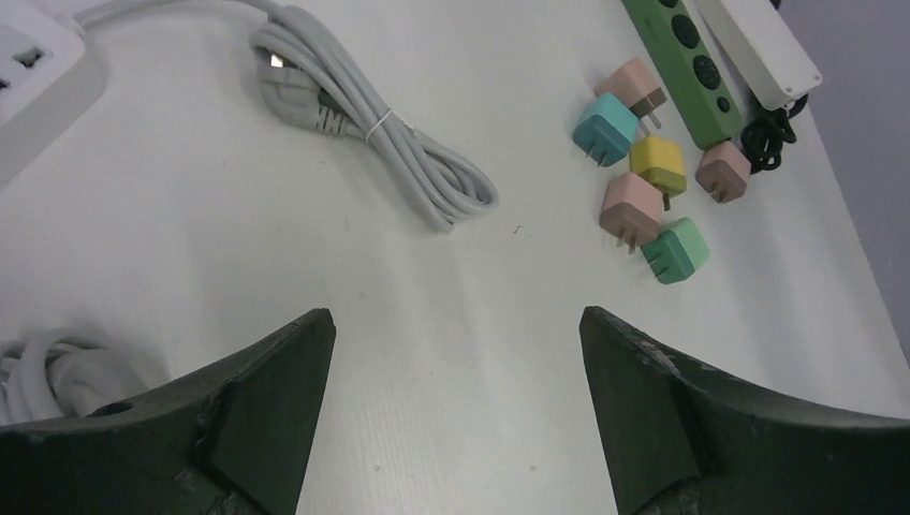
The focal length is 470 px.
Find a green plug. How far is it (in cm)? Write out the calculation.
Pixel: (677, 252)
Edge pixels: (651, 266), (702, 238)
Span in the image = sqrt((702 - 651)**2 + (266 - 238)**2) = 58 px
Actual span ~ 4.8 cm
Distance from the camera = focal length * actual span / span in the image = 470 * 4.8 / 58 = 38.9 cm
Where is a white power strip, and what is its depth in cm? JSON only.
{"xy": [753, 34], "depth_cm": 48.5}
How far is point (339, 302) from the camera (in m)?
0.26
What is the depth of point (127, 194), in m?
0.23
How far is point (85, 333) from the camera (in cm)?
20.2
